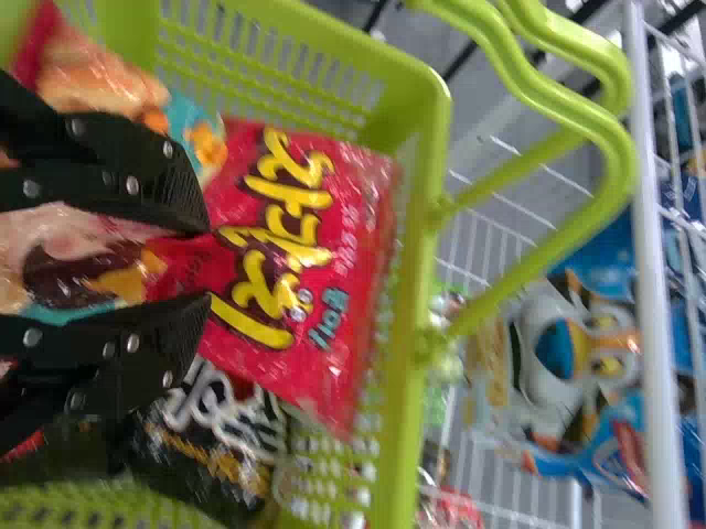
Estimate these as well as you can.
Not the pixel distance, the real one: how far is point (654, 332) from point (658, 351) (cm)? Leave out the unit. 0.9
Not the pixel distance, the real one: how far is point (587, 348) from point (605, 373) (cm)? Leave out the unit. 2.4
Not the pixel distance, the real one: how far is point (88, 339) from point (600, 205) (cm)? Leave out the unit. 15.8
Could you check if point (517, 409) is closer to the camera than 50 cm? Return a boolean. true
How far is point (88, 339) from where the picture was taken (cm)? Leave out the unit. 11.7
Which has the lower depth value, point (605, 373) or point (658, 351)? point (658, 351)
